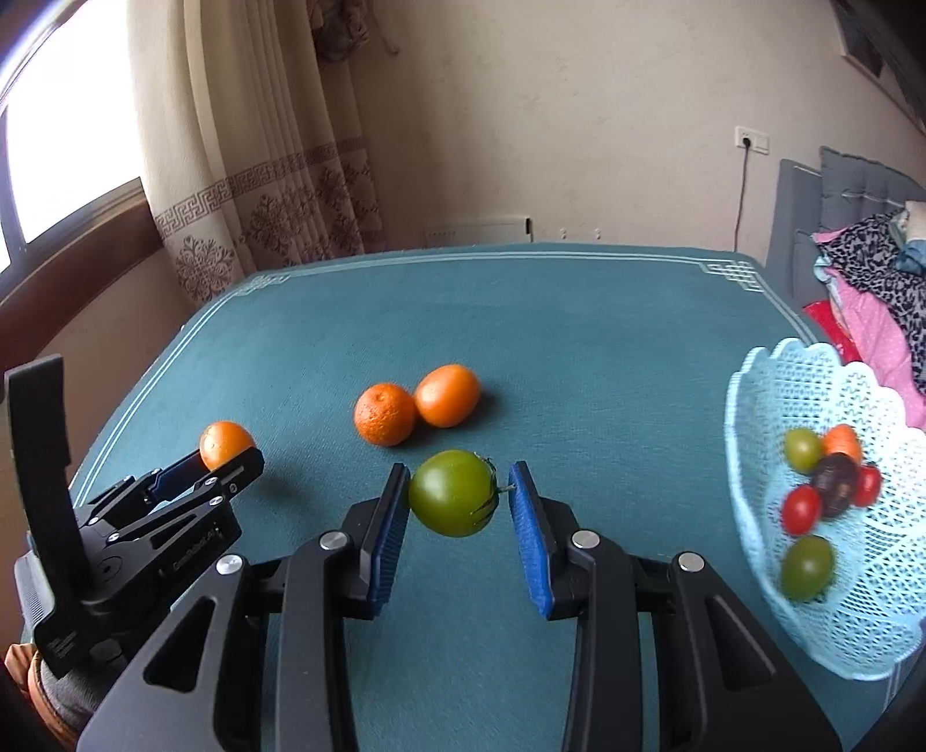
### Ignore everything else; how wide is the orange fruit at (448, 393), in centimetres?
4.1

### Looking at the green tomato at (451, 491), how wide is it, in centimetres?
2.8

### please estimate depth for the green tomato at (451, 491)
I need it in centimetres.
10.6

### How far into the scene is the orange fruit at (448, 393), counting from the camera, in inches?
8.2

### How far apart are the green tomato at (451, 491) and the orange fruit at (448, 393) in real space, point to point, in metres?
0.107

